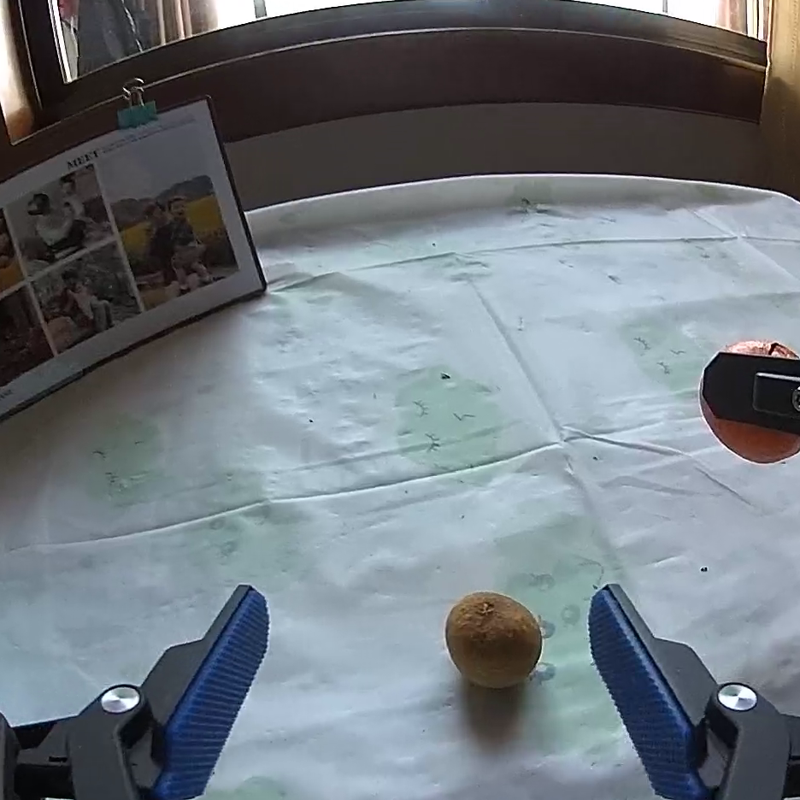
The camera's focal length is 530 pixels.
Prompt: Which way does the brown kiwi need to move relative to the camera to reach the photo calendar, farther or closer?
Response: farther

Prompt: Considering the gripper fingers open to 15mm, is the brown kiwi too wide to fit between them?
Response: Yes

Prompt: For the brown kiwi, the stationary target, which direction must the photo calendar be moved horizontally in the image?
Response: right

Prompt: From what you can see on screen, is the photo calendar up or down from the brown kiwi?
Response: up

